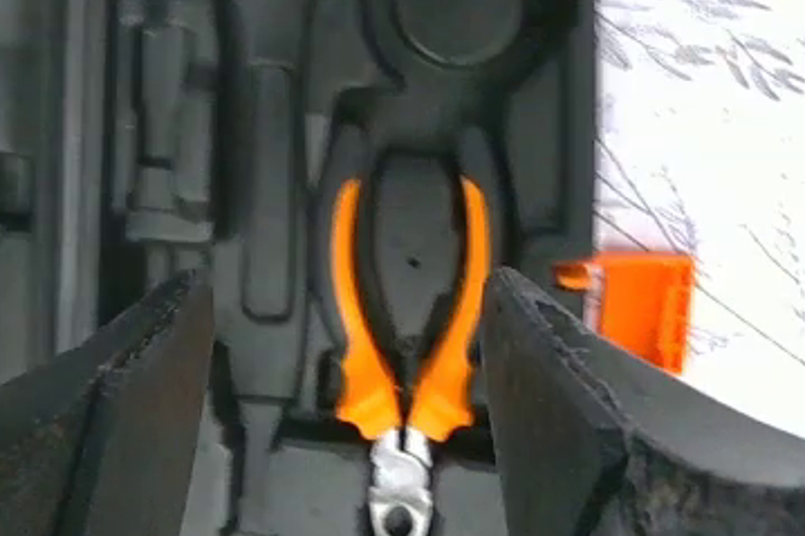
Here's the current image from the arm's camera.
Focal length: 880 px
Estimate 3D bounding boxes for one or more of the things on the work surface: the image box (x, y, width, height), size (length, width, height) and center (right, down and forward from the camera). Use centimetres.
- orange plastic part: [330, 179, 71, 261], [7.5, 1.9, 2.6], [-1.1, 1.1, 27.1] cm

